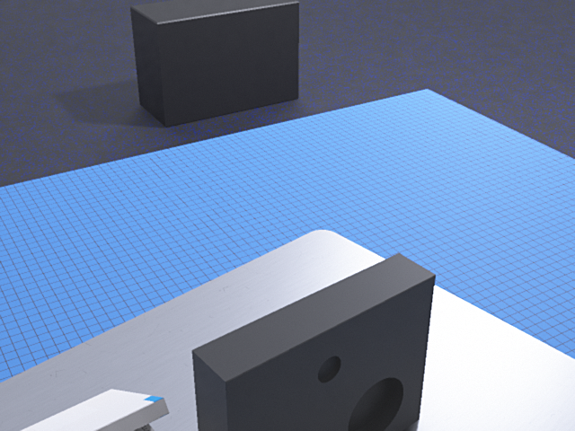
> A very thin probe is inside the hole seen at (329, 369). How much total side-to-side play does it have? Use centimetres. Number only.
1.7
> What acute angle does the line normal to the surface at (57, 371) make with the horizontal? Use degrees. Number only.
90
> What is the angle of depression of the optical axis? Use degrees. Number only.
30
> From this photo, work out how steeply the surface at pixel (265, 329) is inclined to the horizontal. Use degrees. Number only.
0
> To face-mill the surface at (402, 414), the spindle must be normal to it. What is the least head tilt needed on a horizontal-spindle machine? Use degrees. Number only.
1
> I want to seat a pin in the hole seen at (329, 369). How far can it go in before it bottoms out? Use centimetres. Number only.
0.4
